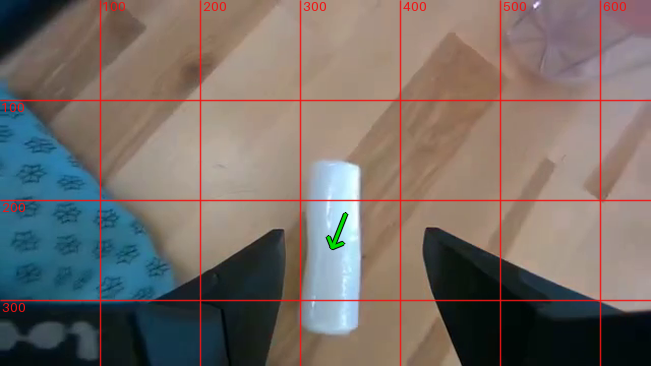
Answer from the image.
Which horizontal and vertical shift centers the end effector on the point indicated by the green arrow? Roughly 0.8 centimeters left and 2.8 centimeters down.
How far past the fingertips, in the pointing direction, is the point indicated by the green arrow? 4.6 centimeters more.
